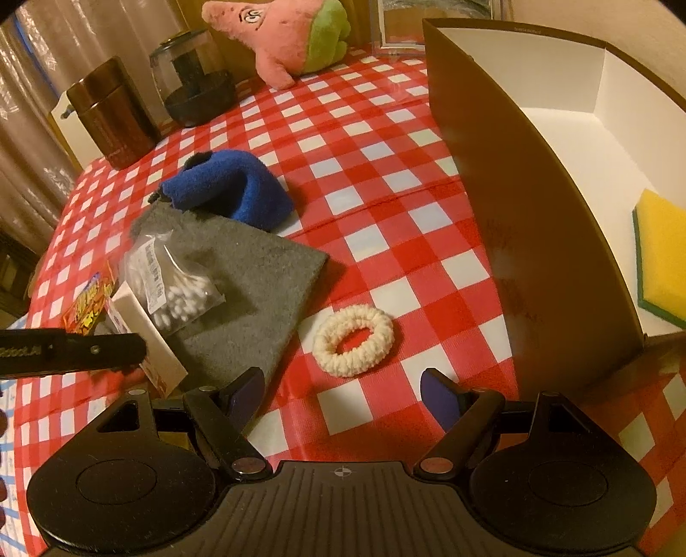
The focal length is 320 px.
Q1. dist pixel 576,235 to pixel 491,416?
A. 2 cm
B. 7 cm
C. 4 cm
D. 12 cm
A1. B

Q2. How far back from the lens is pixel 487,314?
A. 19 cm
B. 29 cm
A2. A

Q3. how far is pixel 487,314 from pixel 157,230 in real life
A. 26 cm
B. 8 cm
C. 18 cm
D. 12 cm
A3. A

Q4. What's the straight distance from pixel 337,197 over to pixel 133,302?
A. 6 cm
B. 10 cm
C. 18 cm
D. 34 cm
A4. C

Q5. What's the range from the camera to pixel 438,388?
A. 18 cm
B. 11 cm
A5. B

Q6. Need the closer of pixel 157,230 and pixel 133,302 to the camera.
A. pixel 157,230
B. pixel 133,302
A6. B

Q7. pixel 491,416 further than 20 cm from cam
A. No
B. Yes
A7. A

